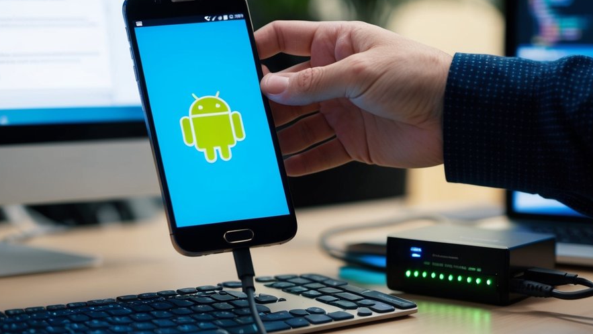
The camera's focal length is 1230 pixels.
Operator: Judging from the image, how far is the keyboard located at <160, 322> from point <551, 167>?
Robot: 25.0 cm
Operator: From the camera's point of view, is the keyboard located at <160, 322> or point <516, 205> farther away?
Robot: Point <516, 205>
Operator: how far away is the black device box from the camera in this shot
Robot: 75.5 cm
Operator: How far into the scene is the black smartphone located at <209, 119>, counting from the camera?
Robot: 74.0 cm
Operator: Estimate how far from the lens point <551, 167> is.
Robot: 73.3 cm
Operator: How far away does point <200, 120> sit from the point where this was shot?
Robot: 73.8 cm
